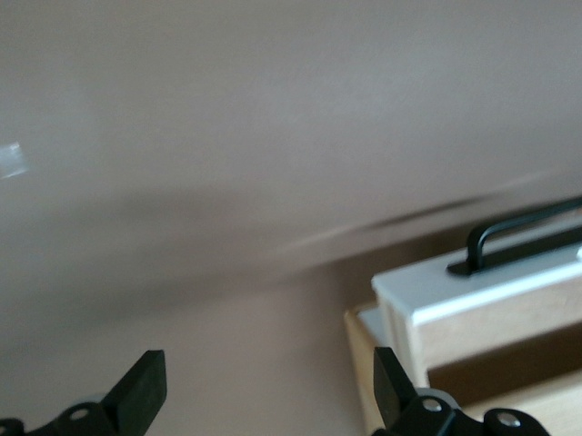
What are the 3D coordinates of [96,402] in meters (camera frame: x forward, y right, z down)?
(0.110, -0.062, 0.057)

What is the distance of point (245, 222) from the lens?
0.401 metres

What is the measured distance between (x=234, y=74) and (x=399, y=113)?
18.9cm

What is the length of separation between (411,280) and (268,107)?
228mm

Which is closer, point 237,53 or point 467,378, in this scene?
point 467,378

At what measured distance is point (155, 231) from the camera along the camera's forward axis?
38.6 cm

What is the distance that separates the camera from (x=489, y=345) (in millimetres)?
316

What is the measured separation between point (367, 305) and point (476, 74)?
30.5 centimetres

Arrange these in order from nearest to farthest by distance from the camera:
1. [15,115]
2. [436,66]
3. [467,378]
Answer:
1. [467,378]
2. [15,115]
3. [436,66]

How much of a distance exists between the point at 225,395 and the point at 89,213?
0.899 ft

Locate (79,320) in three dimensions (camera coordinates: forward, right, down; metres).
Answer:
(0.393, -0.241, 0.111)

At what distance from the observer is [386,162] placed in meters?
0.413

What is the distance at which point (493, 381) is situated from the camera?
0.290 meters

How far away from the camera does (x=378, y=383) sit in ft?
0.462

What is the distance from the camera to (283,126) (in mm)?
384

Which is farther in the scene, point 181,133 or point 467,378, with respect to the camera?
point 181,133

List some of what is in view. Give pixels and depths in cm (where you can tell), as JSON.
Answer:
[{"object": "handle", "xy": [518, 233]}, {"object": "white panel", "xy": [473, 295], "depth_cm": 26.3}]

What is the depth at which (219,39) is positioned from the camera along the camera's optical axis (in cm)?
35.5
